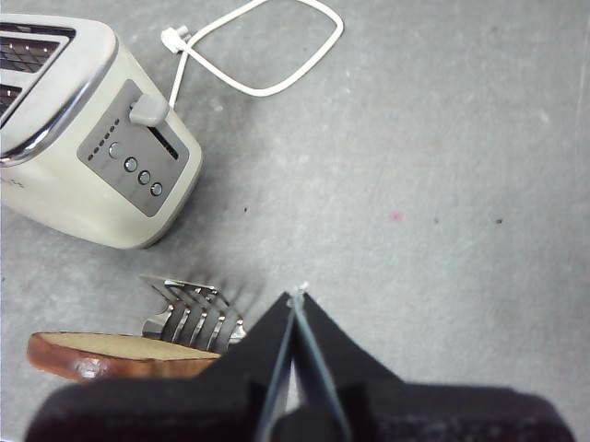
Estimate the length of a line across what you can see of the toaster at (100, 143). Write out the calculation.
True size ≈ 20.4 cm
Edges: (100, 23), (100, 243)
Size in the image = 243 - 23 = 220 px
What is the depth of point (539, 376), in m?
0.312
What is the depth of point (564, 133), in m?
0.397
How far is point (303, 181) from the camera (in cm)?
44.7
